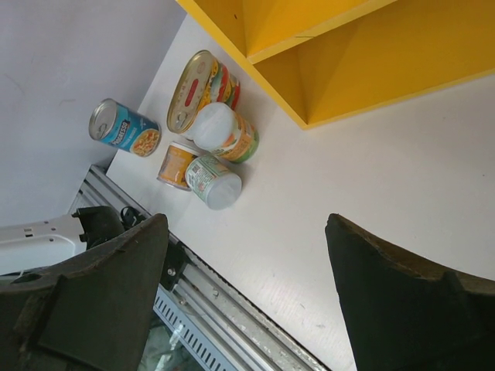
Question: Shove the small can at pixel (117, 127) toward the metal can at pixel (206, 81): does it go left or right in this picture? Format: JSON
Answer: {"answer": "right"}

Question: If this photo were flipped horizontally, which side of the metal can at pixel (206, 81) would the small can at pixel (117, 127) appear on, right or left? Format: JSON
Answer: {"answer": "right"}

